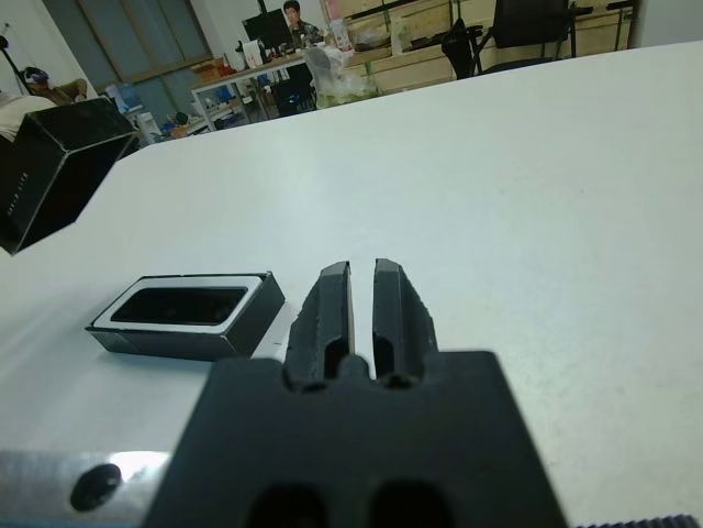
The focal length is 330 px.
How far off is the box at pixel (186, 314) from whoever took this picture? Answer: 17.8cm
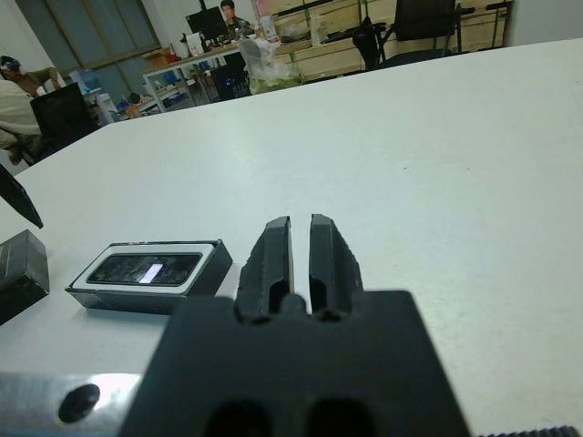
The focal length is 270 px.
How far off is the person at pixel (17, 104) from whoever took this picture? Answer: 166.1cm
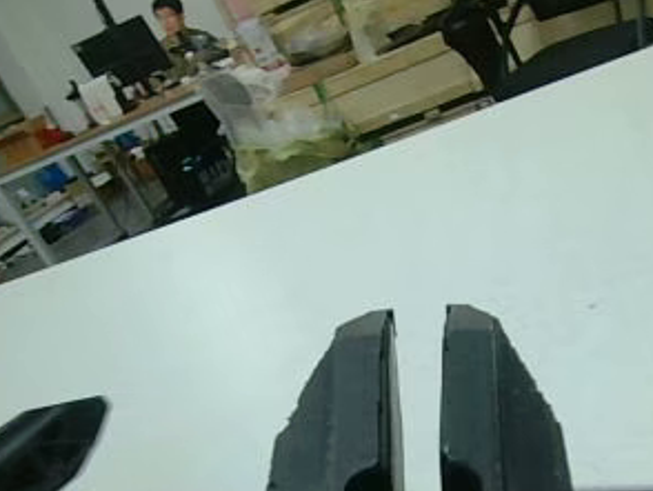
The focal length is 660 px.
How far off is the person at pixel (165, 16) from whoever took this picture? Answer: 390.3cm
